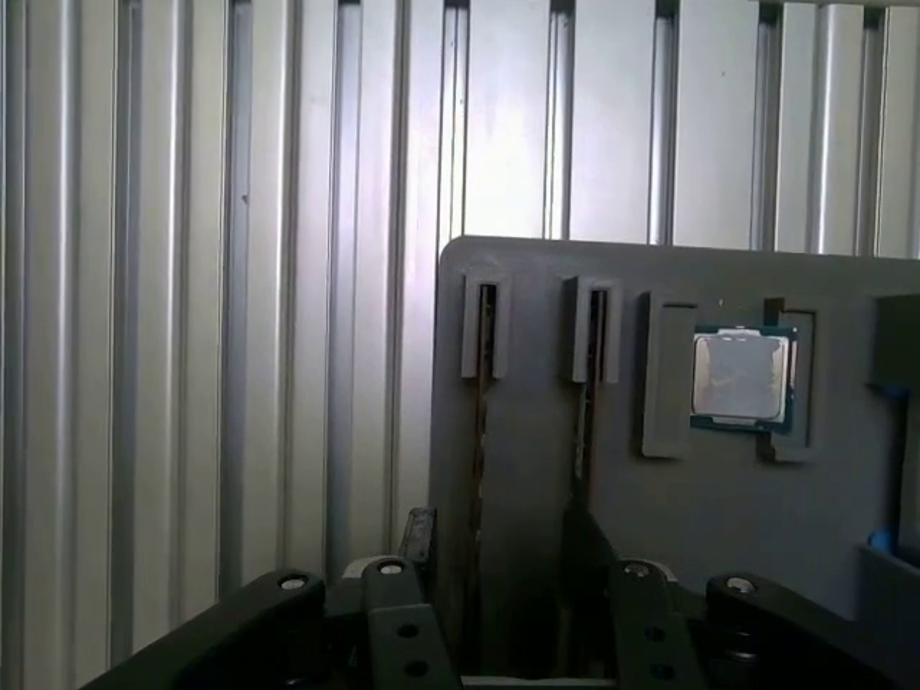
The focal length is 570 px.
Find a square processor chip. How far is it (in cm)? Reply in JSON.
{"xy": [742, 362], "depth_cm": 19.8}
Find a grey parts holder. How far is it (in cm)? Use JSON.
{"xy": [585, 338], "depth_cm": 18.8}
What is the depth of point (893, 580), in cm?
19.3
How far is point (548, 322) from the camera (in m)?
0.204
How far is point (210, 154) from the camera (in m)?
0.208
